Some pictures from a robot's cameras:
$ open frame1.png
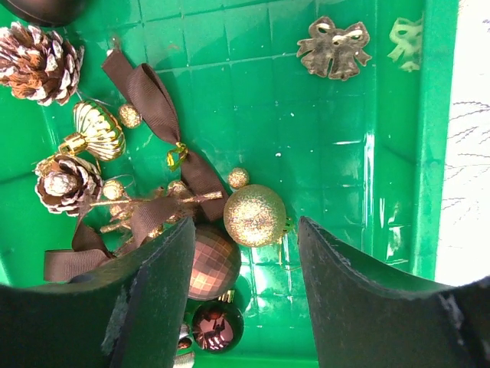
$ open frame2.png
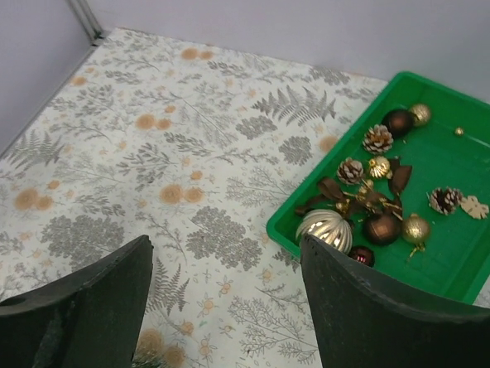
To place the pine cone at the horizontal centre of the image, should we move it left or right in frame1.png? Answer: Right
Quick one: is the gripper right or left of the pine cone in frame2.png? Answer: Left
